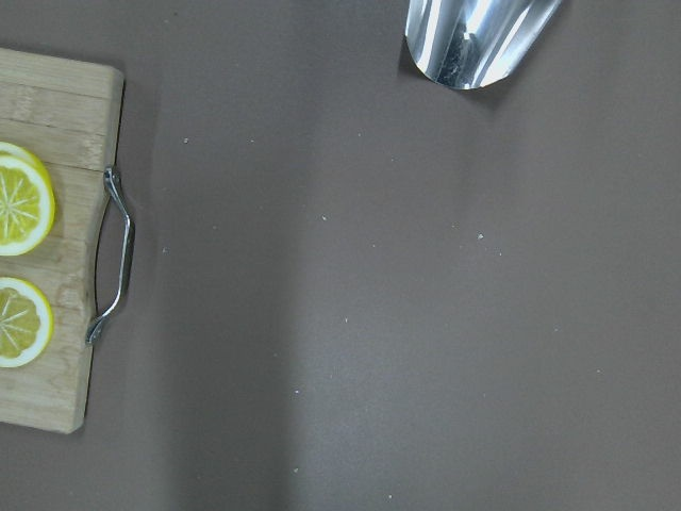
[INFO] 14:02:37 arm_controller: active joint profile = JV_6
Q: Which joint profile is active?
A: JV_6
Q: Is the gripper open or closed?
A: I can't tell, because no gripper fingers are clearly visible.
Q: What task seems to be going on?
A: Unclear, possibly food preparation
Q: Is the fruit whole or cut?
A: Cut into round slices
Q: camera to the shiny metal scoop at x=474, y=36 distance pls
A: approximately 292 millimeters
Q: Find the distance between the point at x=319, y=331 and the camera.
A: approximately 332 millimeters
